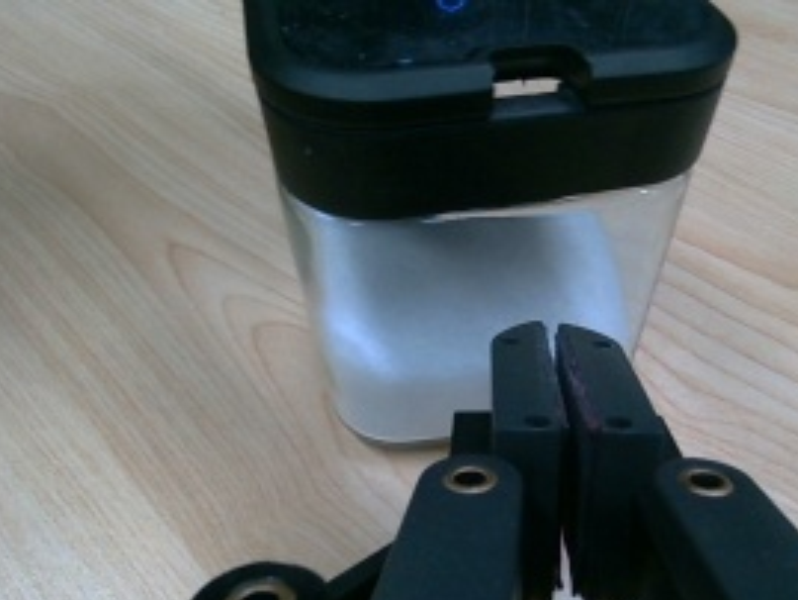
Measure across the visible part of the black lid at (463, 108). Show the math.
True size ≈ 6.5 cm
Endpoints: (265, 108), (710, 108)
Apparent size = 710 − 265 = 445 px
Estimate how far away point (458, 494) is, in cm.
7.0
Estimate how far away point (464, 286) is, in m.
0.114
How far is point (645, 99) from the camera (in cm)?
9.1
